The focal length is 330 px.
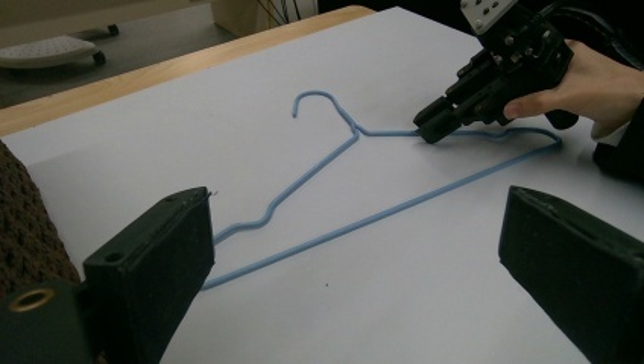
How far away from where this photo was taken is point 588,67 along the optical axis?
28.7 cm

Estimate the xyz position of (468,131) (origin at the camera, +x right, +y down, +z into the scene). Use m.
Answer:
(0.162, -0.055, 0.360)

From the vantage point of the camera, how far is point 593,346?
67 millimetres

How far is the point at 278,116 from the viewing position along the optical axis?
36.8 cm

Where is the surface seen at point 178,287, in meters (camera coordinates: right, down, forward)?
(-0.032, 0.024, 0.074)

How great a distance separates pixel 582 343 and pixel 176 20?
226.2cm

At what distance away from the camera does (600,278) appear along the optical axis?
0.064 metres

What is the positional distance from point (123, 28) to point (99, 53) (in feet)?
1.282

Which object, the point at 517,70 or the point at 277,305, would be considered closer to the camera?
the point at 277,305

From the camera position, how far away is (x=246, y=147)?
328 millimetres

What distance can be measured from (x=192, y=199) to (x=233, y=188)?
212mm

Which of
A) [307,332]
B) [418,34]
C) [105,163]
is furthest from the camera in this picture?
[418,34]

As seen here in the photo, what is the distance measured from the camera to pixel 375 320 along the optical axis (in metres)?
0.215

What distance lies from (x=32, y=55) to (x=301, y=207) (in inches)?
67.07

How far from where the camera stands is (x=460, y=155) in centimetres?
33.5

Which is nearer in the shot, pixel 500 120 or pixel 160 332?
pixel 160 332

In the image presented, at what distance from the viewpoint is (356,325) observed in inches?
8.38
